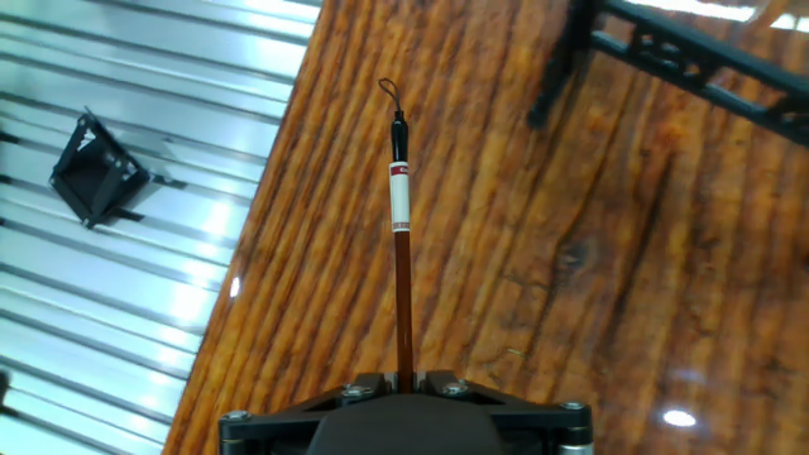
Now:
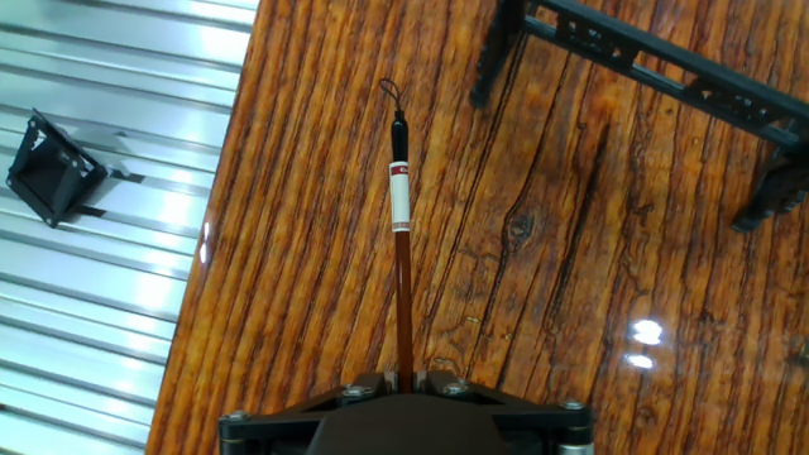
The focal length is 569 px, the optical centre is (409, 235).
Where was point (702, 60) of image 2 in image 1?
[786, 76]
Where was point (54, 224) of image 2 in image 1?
[91, 225]
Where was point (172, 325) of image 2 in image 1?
[199, 338]
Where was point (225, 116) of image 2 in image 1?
[274, 127]
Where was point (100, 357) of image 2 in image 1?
[122, 365]
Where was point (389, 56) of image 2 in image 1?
[445, 74]
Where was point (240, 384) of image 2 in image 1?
[262, 405]
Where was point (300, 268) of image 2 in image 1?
[336, 285]
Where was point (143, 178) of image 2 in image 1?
[185, 185]
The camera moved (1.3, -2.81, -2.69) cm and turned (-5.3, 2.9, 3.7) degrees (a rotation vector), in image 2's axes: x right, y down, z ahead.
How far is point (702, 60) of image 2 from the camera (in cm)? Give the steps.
Match in image 1: (786, 76)
Lens distortion: small
With the camera's turn undone = (786, 76) rotated by (5.3, -2.9, -3.7) degrees = (745, 0)
Disparity in y = 0 − 60 = -60 px
Pixels from centre = 0 − 235 = -235 px
Depth = (focal length × move down − pixels from centre × move ahead) ÷ disparity = (569 × (-2.81) − (-235) × (-2.69)) ÷ (-60) = (-1598.89 − 632.15) ÷ (-60) = -2231.04 ÷ (-60) = 37.2 cm
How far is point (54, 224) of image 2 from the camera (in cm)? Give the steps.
Match in image 1: (91, 225)
Lens distortion: small
With the camera's turn undone = (91, 225) rotated by (5.3, -2.9, -3.7) degrees = (49, 193)
Disparity in y = 193 − 224 = -31 px
Pixels from centre = 193 − 235 = -42 px
Depth = (focal length × move down − pixels from centre × move ahead) ÷ disparity = (569 × (-2.81) − (-42) × (-2.69)) ÷ (-31) = (-1598.89 − 112.98) ÷ (-31) = -1711.87 ÷ (-31) = 55.2 cm
